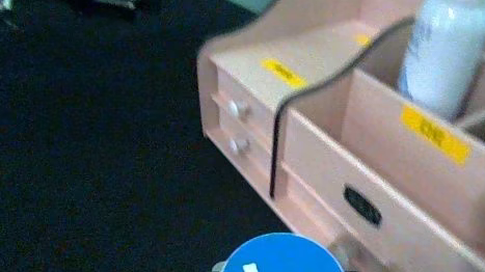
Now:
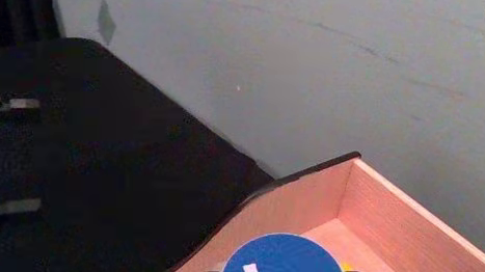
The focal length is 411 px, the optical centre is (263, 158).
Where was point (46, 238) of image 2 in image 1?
[146, 68]
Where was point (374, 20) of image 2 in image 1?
out of view
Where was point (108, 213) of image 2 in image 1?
[187, 57]
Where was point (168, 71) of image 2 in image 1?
out of view
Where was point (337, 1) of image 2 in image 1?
out of view
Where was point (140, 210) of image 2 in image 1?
hidden
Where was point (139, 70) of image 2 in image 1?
out of view
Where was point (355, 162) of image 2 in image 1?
out of view
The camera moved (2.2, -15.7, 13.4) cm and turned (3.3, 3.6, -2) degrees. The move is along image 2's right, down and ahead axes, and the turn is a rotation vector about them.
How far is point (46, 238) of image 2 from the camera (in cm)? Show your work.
Match in image 1: (146, 68)
Lens distortion: small
Without the rotation = (146, 68) rotated by (-3.3, -3.6, 2) degrees = (122, 87)
Parallax in y = 87 − 238 = -151 px
Pixels from centre = 87 − 158 = -71 px
Depth = (focal length × move down − pixels from centre × move ahead) / parallax = (411 × (-15.7) − (-71) × 13.4) / (-151) = (-6452.7 − (-951.4)) / (-151) = -5501.3 / (-151) = 36.4 cm
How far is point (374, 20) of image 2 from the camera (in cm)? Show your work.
Match in image 1: out of view, so can't triangulate
Depth ≈ 30.5 cm
